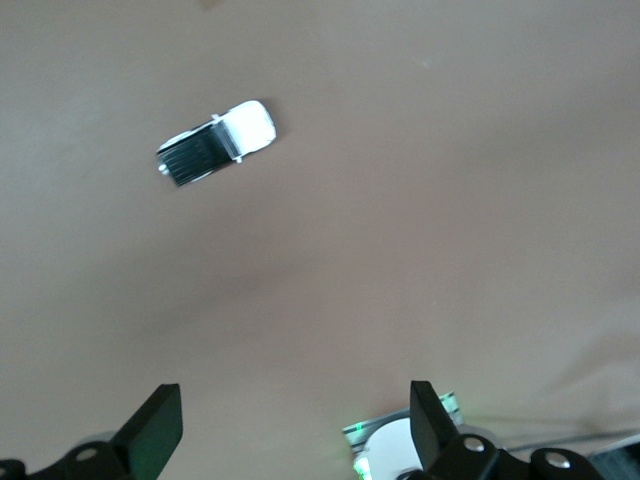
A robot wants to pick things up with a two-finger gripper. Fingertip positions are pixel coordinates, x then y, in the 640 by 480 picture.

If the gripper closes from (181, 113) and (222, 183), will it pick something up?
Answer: Yes

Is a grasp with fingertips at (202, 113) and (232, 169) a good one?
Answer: Yes

